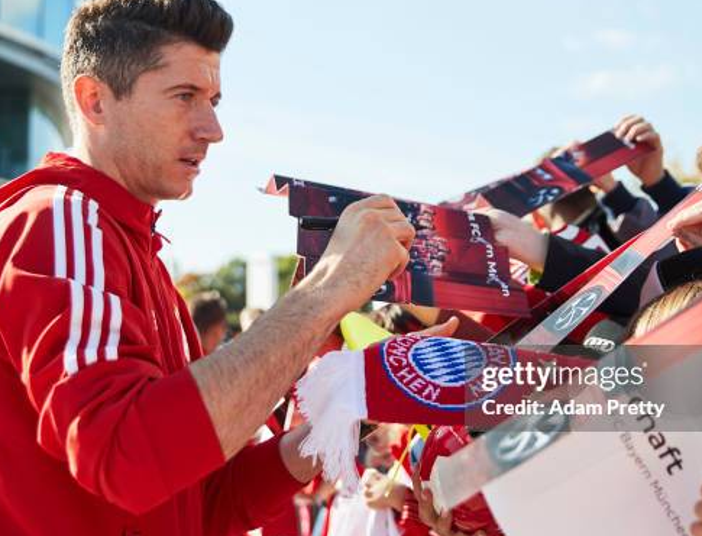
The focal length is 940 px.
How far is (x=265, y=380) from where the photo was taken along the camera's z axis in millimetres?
1687

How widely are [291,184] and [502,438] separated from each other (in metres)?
0.99

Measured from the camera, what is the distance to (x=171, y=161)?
2.19 metres

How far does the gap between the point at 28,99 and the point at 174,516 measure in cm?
3076

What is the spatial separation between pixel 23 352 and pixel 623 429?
104 centimetres

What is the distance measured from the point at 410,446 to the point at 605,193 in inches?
64.3

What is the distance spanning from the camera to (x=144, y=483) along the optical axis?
1.59 meters

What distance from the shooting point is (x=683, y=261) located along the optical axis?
2213mm

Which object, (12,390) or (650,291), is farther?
(650,291)

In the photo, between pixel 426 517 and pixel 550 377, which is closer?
pixel 550 377

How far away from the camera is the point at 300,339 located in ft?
5.66

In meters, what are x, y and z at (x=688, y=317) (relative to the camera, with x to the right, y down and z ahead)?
(0.49, 0.07, 1.35)

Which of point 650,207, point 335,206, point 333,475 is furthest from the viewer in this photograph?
point 650,207

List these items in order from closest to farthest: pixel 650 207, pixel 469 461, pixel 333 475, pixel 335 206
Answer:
1. pixel 469 461
2. pixel 333 475
3. pixel 335 206
4. pixel 650 207

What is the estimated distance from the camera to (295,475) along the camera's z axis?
237 cm

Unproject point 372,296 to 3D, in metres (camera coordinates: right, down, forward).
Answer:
(0.05, 0.06, 2.04)

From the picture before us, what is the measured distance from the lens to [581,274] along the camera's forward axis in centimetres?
244

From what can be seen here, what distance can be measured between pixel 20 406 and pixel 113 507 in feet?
0.89

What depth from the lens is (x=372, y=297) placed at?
210 cm

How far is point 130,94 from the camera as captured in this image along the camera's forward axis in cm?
212

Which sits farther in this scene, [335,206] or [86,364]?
[335,206]

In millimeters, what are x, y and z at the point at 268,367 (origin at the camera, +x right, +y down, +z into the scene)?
(-148, 178, 1689)

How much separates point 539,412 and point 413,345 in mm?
491
